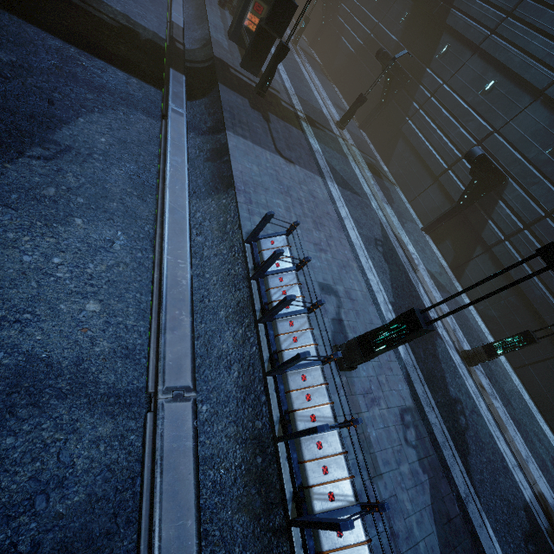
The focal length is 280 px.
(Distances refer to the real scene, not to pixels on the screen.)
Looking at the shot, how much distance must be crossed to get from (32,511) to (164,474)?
5.65ft

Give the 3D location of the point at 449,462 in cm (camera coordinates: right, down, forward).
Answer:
(471, 506, 755)

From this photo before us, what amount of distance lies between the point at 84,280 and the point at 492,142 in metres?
21.2

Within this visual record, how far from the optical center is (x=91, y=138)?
807 cm

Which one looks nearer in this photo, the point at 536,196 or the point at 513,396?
the point at 513,396

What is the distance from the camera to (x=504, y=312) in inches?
575

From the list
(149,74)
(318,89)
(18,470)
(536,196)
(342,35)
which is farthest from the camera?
(342,35)

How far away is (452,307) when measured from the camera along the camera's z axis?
1382cm

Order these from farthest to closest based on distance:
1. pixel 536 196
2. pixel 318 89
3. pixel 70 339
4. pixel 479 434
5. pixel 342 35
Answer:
1. pixel 342 35
2. pixel 318 89
3. pixel 536 196
4. pixel 479 434
5. pixel 70 339

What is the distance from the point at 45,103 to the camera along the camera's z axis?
783 centimetres

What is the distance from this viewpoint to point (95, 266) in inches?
243

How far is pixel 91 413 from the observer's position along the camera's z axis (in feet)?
15.6

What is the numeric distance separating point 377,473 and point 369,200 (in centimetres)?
1314

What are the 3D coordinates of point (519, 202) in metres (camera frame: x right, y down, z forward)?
(12.85, -3.96, 14.66)

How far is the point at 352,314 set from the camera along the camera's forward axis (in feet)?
28.7

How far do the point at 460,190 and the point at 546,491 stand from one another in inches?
592

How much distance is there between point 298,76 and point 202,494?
26383 mm

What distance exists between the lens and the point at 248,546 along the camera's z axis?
4637 millimetres

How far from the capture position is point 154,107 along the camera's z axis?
35.0 ft

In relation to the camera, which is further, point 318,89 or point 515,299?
point 318,89

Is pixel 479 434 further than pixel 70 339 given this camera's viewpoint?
Yes

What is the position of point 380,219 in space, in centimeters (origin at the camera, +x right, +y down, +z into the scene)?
(556, -309, 1488)

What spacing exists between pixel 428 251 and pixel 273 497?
15847 millimetres
